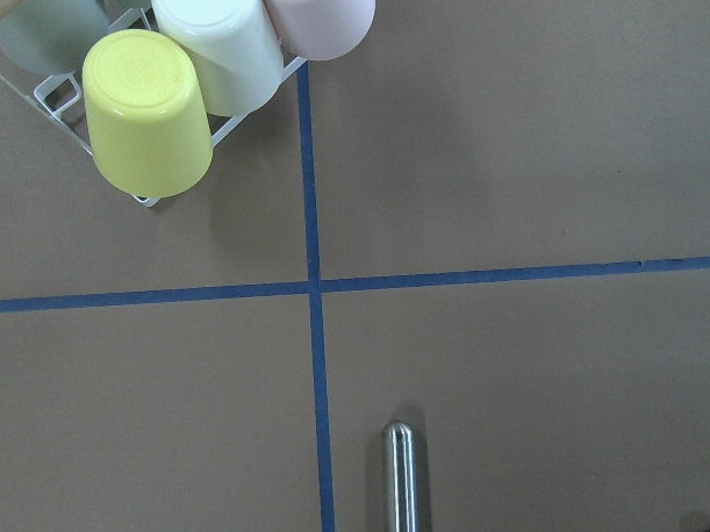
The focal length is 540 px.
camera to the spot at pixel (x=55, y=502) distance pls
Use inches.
About 16 in
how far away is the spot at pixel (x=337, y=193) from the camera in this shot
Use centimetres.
About 44 cm
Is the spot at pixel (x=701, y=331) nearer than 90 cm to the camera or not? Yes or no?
Yes
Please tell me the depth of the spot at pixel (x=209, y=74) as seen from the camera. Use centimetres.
About 32 cm
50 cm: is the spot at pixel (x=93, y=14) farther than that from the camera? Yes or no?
No
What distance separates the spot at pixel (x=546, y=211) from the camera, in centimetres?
About 44 cm
